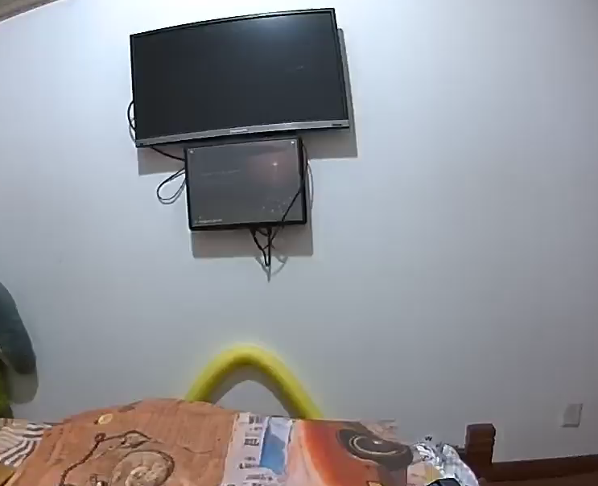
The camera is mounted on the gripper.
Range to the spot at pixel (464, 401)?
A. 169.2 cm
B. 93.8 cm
A. 169.2 cm

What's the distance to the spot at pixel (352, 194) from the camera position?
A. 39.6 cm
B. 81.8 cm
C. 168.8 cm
C. 168.8 cm

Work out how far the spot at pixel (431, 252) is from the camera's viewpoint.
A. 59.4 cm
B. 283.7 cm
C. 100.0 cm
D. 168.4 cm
D. 168.4 cm

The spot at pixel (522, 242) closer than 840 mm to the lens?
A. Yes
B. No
B. No

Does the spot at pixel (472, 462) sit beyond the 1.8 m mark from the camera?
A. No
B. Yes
A. No

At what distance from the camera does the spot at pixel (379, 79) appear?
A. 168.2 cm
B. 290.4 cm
A. 168.2 cm

